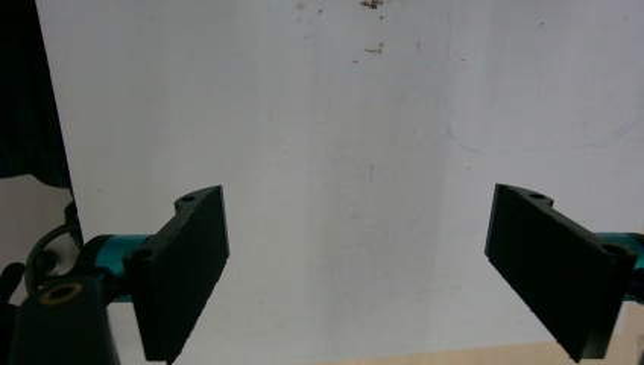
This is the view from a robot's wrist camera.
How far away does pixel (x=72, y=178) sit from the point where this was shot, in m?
Roughly 0.254 m from the viewpoint.
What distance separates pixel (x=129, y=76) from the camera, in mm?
Depth: 244 mm.
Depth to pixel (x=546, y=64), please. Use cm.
Roughly 27.0 cm.
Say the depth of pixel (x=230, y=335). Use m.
0.294 m or so.
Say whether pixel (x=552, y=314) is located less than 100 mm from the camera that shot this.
Yes.
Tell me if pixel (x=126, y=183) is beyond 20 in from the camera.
No.
